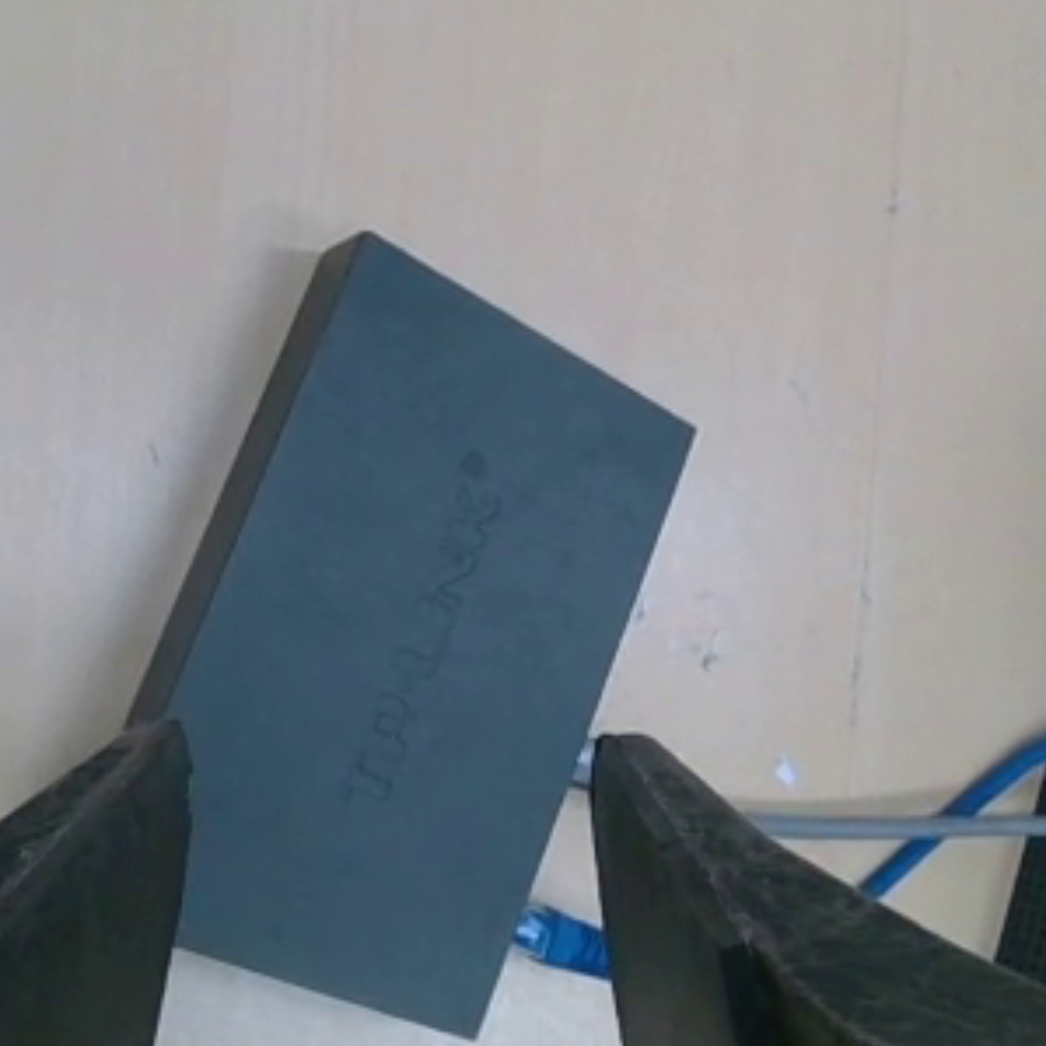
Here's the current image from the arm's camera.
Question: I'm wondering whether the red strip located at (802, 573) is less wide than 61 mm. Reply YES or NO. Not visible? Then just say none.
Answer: none

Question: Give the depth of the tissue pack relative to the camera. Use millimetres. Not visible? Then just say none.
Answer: none

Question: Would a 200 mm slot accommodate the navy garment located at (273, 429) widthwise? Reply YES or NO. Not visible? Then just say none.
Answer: none

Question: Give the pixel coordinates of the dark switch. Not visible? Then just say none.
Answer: (428, 620)

